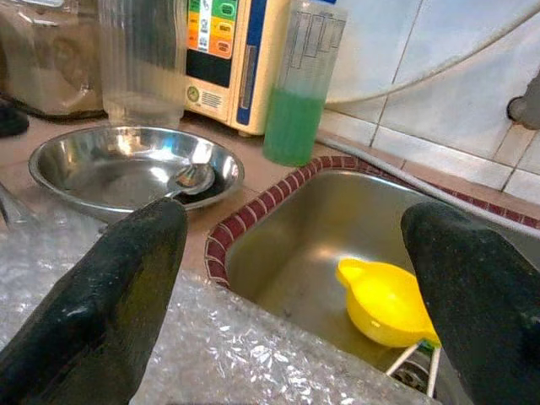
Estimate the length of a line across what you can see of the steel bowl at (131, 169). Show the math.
Real span ≈ 15.0 cm
Edge pixels: (40, 184), (233, 154)
Apparent span = √((233 − 40)² + (184 − 154)²) = 195 px
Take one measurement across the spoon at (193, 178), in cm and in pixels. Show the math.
Real span ≈ 4.0 cm
Edge pixels: (169, 181), (214, 177)
Apparent span = √((214 − 169)² + (181 − 177)²) = 45 px
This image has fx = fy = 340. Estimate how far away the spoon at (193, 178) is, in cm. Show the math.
Distance = focal length × real span / apparent span = 340 × 4.0 / 45 = 30.2 cm
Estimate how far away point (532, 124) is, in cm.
36.1
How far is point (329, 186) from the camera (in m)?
0.431
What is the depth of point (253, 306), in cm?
17.6
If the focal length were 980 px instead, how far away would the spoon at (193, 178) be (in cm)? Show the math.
Distance = focal length × real span / apparent span = 980 × 4.0 / 45 = 87.1 cm
